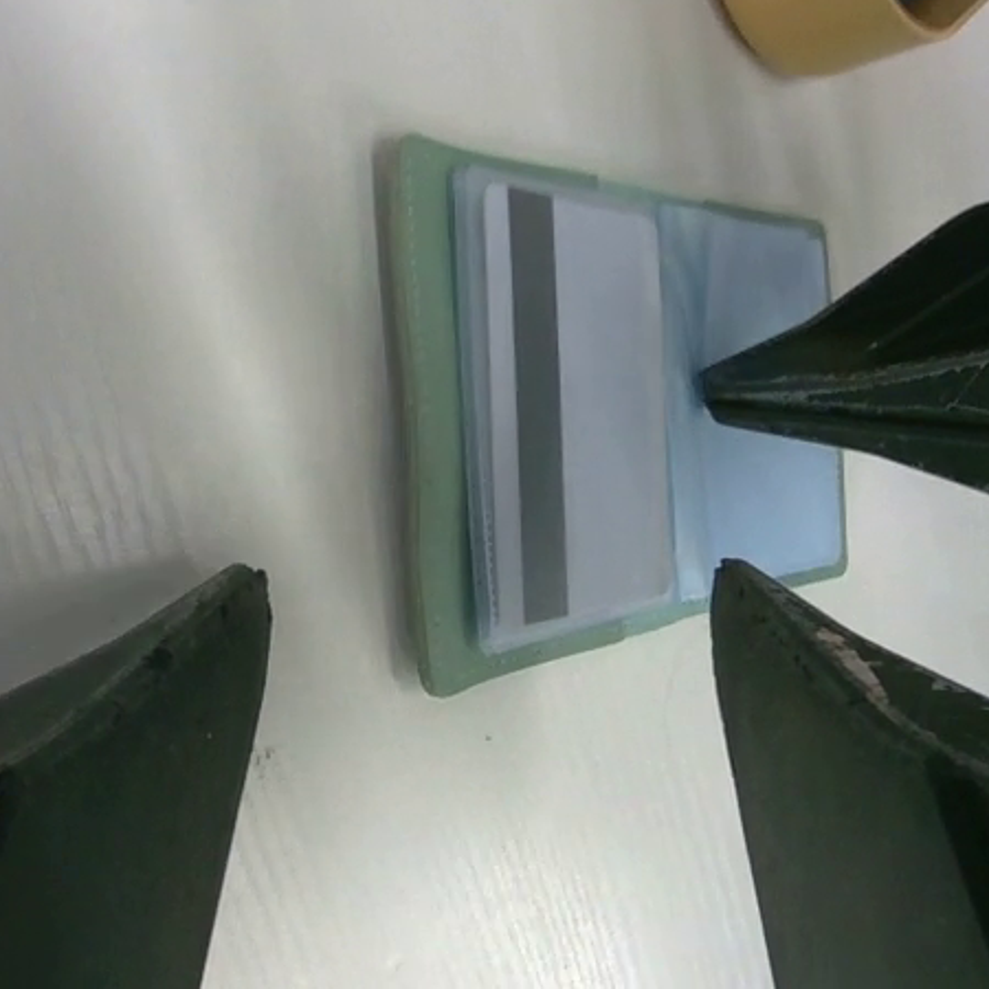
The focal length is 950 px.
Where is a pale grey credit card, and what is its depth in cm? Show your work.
Pixel: (583, 565)
Edge pixels: (564, 199), (584, 619)
Size in the image = √((584 − 564)² + (619 − 199)²) = 420 px
Real size ≈ 8.8 cm
Distance from the camera = focal length × real size ÷ size in the image = 950 × 8.8 ÷ 420 = 19.9 cm
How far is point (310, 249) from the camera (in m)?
0.168
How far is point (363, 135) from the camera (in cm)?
17.6
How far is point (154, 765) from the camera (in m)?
0.098
